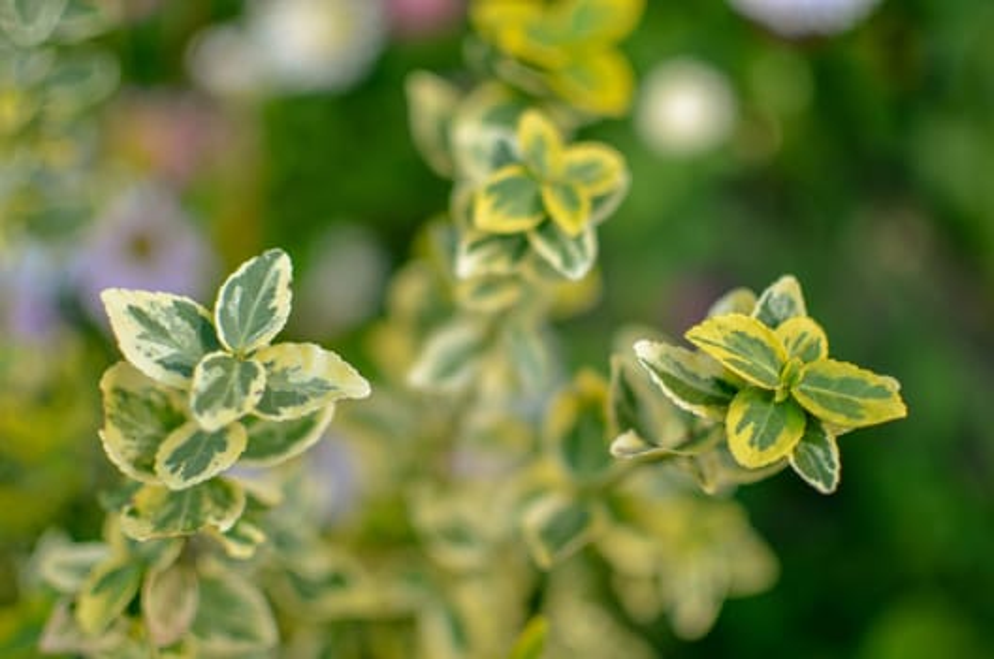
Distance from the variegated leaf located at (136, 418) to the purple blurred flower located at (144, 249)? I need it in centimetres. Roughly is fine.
25 cm.

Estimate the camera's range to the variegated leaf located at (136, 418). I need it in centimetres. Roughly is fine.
35 cm.

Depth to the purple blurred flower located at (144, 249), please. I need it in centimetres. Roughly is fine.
59 cm.

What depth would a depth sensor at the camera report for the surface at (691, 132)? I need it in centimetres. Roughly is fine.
68 cm.

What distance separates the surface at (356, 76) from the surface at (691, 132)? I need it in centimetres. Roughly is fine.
11 cm.

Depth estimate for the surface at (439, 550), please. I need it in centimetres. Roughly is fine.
44 cm.

